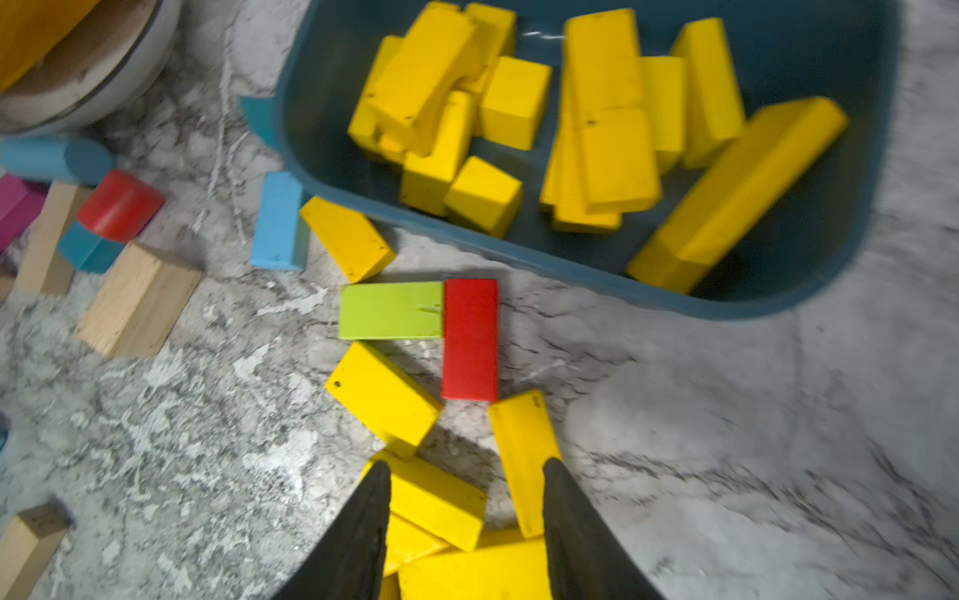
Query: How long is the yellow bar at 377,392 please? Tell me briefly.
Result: About 0.060 m.
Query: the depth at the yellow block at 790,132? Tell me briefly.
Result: Approximately 0.133 m.
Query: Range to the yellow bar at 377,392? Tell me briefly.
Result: Roughly 0.182 m.
